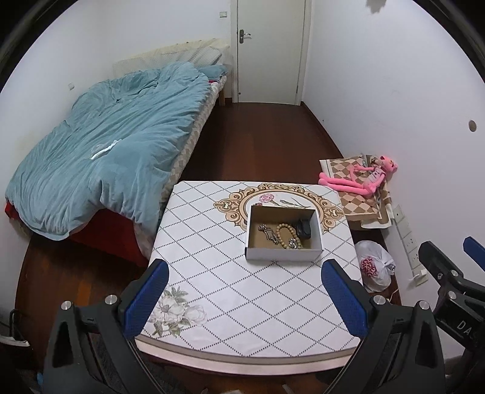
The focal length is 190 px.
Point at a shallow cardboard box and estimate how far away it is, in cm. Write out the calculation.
Location: (258, 212)
Edges: (283, 261), (285, 207)
Span in the image = sqrt((285 - 283)^2 + (261 - 207)^2) = 54 px
Actual span: about 13.7 cm
Distance = focal length * actual span / span in the image = 190 * 13.7 / 54 = 48.2 cm
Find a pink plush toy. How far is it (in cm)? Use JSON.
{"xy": [384, 166], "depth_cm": 77.0}
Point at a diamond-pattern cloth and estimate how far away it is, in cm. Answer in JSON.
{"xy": [261, 308], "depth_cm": 37.3}
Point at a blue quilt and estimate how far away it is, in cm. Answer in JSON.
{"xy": [112, 155], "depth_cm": 45.1}
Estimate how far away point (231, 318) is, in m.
0.356
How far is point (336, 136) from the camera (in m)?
1.451
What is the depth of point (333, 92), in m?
1.329
